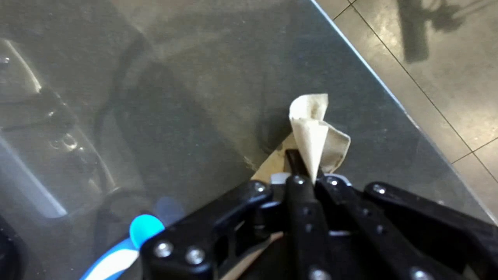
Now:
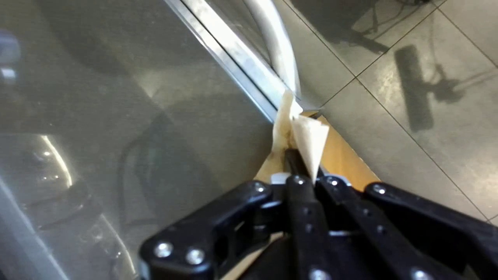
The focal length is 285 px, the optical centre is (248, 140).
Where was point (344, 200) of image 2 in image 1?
on the gripper
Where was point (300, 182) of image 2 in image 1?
on the gripper
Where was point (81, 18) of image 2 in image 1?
out of view
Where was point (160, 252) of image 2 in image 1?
on the gripper
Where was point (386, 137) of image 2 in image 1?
[379, 71]
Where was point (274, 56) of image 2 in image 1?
out of view
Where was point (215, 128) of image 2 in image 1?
out of view
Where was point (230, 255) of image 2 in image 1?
on the gripper
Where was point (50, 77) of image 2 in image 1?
out of view
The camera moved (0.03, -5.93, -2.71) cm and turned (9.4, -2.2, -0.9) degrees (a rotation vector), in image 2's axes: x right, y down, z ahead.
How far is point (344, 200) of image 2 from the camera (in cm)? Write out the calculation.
Match in image 1: it moves with the camera, so can't triangulate
Depth by eye ≈ 10.8 cm
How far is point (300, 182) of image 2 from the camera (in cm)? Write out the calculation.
Match in image 1: it moves with the camera, so can't triangulate
Depth by eye ≈ 12.5 cm
